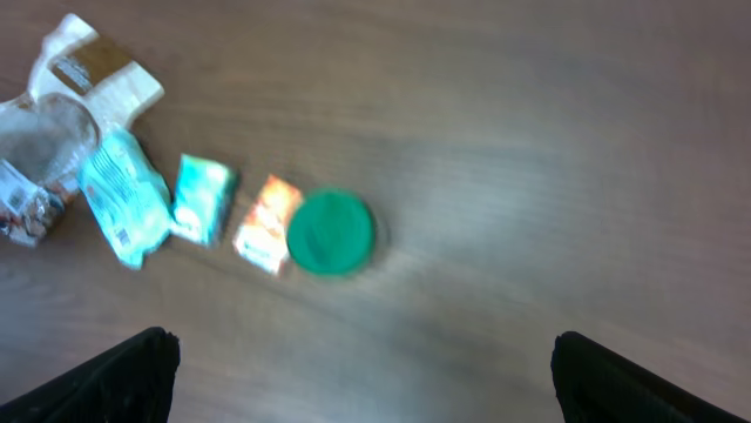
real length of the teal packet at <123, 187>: 4.3 inches
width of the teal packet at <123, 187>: 2.8 inches
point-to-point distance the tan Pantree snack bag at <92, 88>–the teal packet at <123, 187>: 4.6 inches
